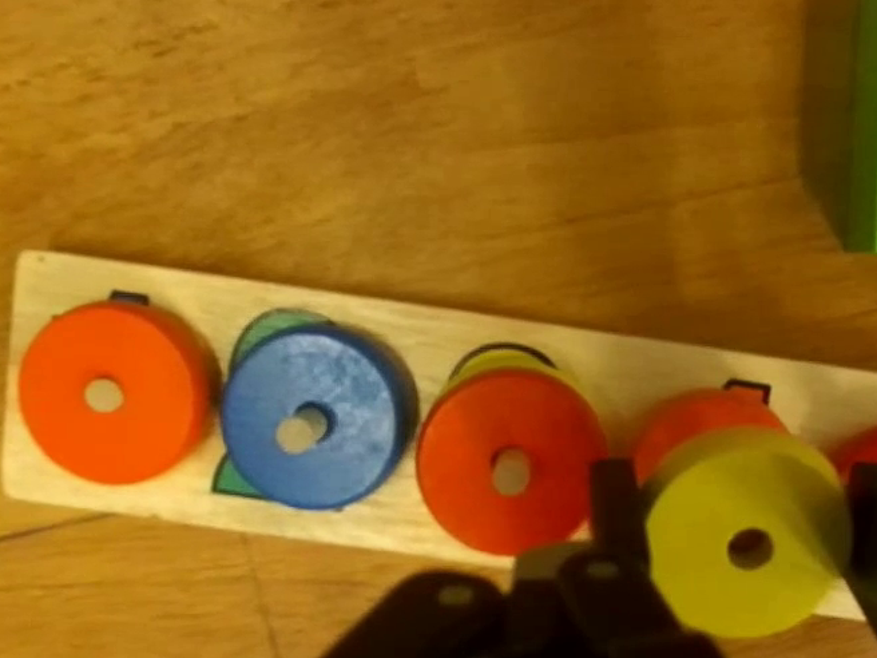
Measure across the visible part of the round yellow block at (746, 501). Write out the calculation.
Actual span ≈ 3.5 cm
Edge pixels: (739, 428), (759, 636)
Span in pixels = √((759 - 739)² + (636 - 428)²) = 209 px
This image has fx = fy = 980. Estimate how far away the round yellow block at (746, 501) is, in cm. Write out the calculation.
Depth = focal length · actual span / span in pixels = 980 · 3.5 / 209 = 16.4 cm
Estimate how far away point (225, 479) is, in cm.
21.4
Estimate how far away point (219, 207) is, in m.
0.213
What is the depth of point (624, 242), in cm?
21.4
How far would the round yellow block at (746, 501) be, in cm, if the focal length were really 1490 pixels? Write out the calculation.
Depth = focal length · actual span / span in pixels = 1490 · 3.5 / 209 = 25.0 cm
